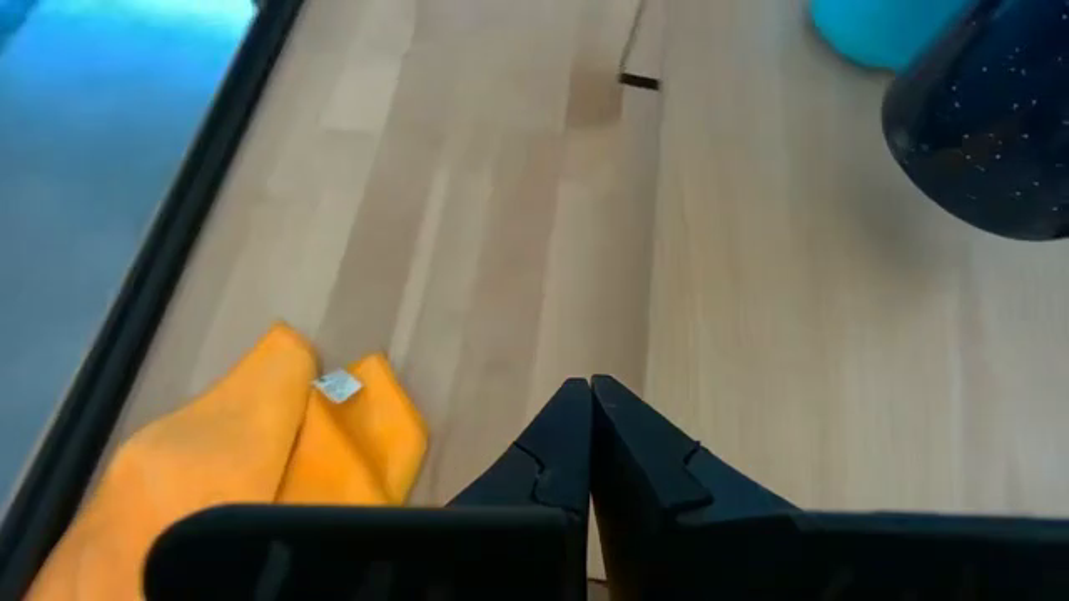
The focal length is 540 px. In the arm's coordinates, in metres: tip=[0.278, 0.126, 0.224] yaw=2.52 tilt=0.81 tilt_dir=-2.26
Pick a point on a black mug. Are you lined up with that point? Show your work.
Black mug: at (977, 99)
Spot straight below the gripper: (528, 513)
Error right in the image ≈ 0.137 m
Error up in the image ≈ 0.109 m
Image right, in the arm's axes = (cos(yaw), sin(yaw)) = (cos(2.52), sin(2.52)) = (-0.813, 0.582)
Image up, in the arm's axes = (-sin(yaw), cos(yaw)) = (-0.582, -0.813)
Move = error right · image right + error up · image up = 0.137 · (-0.813, 0.582) + 0.109 · (-0.582, -0.813) = (-0.175, -0.009) m
New position = tip + move = (0.278, 0.126) + (-0.175, -0.009) = (0.103, 0.117) m
Length of the move = √((-0.175)² + (-0.009)²) = 0.175 m
Lined up (within 0.02 m)? 0.175 ≥ 0.02, so no
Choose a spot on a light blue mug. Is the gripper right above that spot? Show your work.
Light blue mug: at (881, 32)
Spot straight below the gripper: (528, 513)
Error right in the image ≈ 0.172 m
Error up in the image ≈ 0.219 m
Image right, in the arm's axes = (cos(yaw), sin(yaw)) = (cos(2.52), sin(2.52)) = (-0.813, 0.582)
Image up, in the arm's axes = (-sin(yaw), cos(yaw)) = (-0.582, -0.813)
Move = error right · image right + error up · image up = 0.172 · (-0.813, 0.582) + 0.219 · (-0.582, -0.813) = (-0.267, -0.078) m
New position = tip + move = (0.278, 0.126) + (-0.267, -0.078) = (0.011, 0.048) m
Length of the move = √((-0.267)² + (-0.078)²) = 0.278 m
Lined up (within 0.02 m)? 0.278 ≥ 0.02, so no
